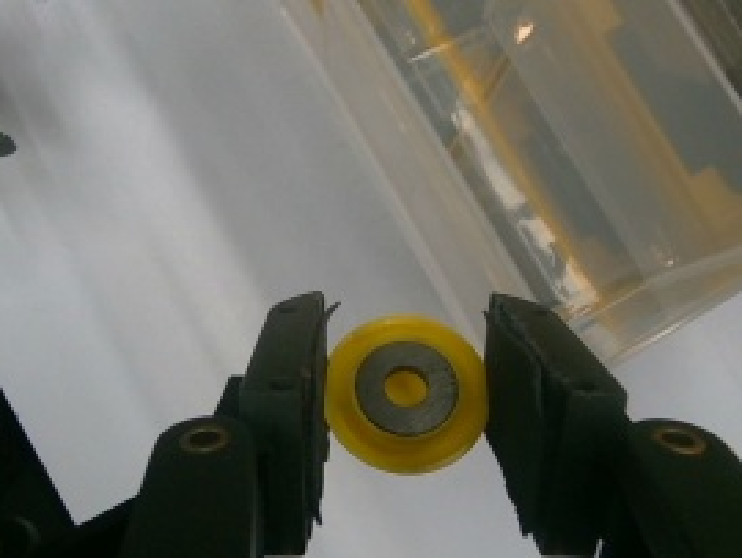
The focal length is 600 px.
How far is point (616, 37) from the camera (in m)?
0.164
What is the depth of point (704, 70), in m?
0.142
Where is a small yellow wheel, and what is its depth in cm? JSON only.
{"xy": [405, 408], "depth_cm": 9.7}
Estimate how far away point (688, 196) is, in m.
0.170
